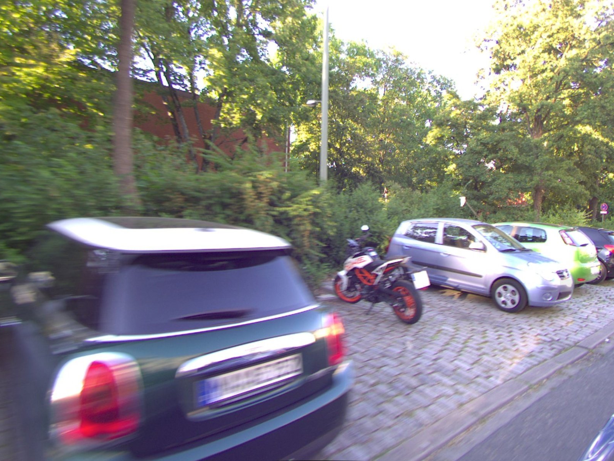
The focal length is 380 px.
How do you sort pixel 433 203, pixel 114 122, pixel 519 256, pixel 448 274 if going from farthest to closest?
pixel 433 203 → pixel 448 274 → pixel 519 256 → pixel 114 122

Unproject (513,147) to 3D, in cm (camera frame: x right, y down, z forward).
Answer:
(786, -304, 1424)

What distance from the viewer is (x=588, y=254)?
788 cm

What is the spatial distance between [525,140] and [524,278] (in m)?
11.9

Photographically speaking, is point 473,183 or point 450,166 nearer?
point 473,183

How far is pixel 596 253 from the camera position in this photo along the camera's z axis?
8.19 metres

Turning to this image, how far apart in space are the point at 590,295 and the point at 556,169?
26.9 ft

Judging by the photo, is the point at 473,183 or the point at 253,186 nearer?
the point at 253,186

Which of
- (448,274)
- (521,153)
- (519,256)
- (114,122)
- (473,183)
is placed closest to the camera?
(114,122)

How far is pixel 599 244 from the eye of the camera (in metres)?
8.13

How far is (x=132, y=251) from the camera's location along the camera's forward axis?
179cm

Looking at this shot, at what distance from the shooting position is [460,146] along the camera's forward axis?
14981mm

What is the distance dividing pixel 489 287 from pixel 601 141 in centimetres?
1554

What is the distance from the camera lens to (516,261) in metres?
6.33

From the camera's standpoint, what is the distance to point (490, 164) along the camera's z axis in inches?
589

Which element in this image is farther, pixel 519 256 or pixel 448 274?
pixel 448 274

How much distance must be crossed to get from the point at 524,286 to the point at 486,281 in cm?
64

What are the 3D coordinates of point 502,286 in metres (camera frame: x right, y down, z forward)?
(3.37, 0.92, 6.47)

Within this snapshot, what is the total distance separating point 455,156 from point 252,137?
12.8 m

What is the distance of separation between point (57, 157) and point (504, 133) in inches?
568

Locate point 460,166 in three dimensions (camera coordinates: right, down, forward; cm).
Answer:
(688, -274, 1681)

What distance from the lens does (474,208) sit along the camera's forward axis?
48.1ft

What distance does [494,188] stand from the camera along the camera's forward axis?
1402cm
